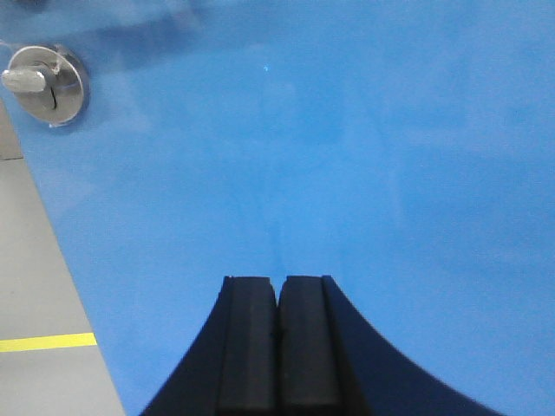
- Distance from camera to the spot at [489, 392]: does it exceed 0.92 meters? Return a boolean.
- False
- I'd like to know which is nearer the camera: the blue door located at [347, 173] or the spot at [65, 326].
- The blue door located at [347, 173]
- Quick one: how much further out is the spot at [516, 295] than the spot at [337, 17]?
- 0.103 meters
- How far away from the viewer does the round lock knob located at [46, 82] sit?
- 0.283 meters
- What's the additional depth of the spot at [36, 308] compared with the spot at [161, 204]?
- 1.248 meters
- Determine whether the spot at [515, 59] is positioned at a distance of less than 0.13 meters from the camera. Return a boolean.
- False
